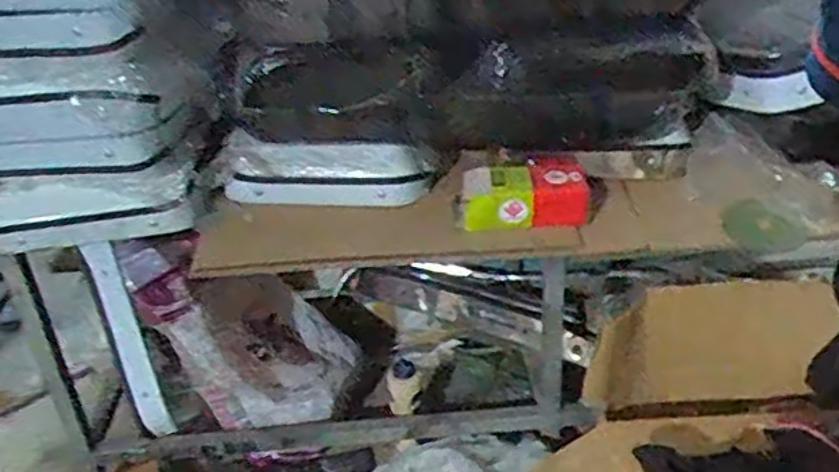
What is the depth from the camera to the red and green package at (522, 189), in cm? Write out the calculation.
Edge pixels: (456, 196), (606, 190)
Real size parallel to the image plane ≈ 19.5 cm
Size in the image = √((606 - 456)² + (196 - 190)²) = 150 px
Focal length ≈ 800 px
Distance from the camera = focal length × real size / size in the image = 800 × 19.5 / 150 = 104.0 cm
